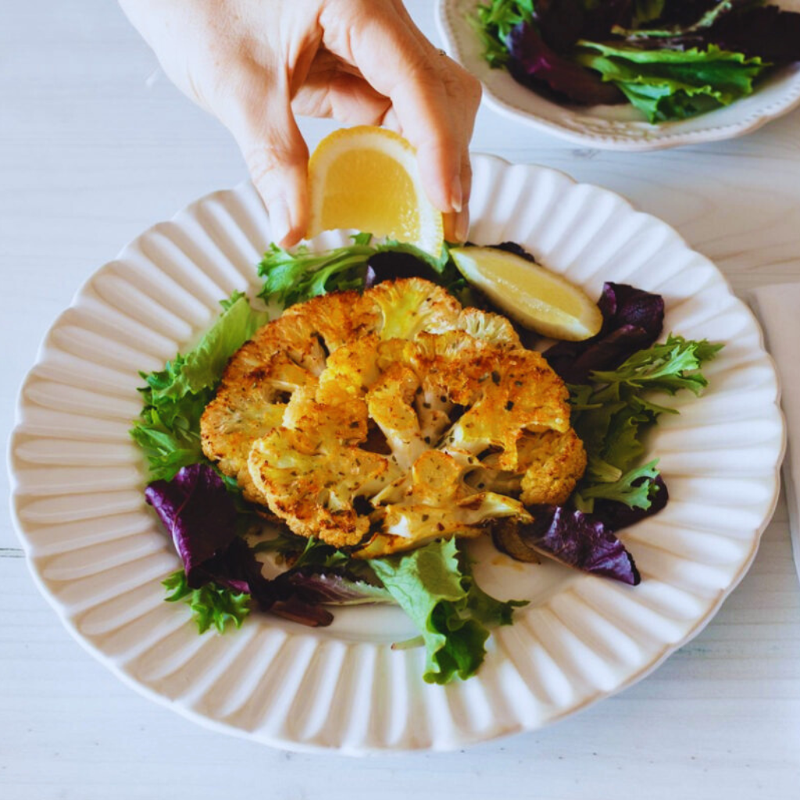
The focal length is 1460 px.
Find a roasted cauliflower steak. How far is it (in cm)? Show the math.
Location: (393, 422)
Edge pixels: (207, 408), (575, 434)
Size in the image = √((575 − 207)² + (434 − 408)²) = 369 px
Real size ≈ 13.6 cm
Depth = focal length × real size / size in the image = 1460 × 13.6 / 369 = 53.8 cm
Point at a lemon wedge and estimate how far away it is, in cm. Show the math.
Location: (530, 292)
Edge pixels: (452, 248), (598, 330)
Size in the image = √((598 − 452)² + (330 − 248)²) = 167 px
Real size ≈ 6.7 cm
Depth = focal length × real size / size in the image = 1460 × 6.7 / 167 = 58.6 cm
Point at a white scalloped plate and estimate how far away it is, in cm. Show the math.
Location: (357, 655)
Edge pixels: (15, 514), (776, 475)
Size in the image = √((776 − 15)² + (514 − 475)²) = 762 px
Real size ≈ 27.2 cm
Depth = focal length × real size / size in the image = 1460 × 27.2 / 762 = 52.1 cm
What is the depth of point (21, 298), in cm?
64.7
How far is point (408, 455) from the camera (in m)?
0.530
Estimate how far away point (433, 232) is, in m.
0.567
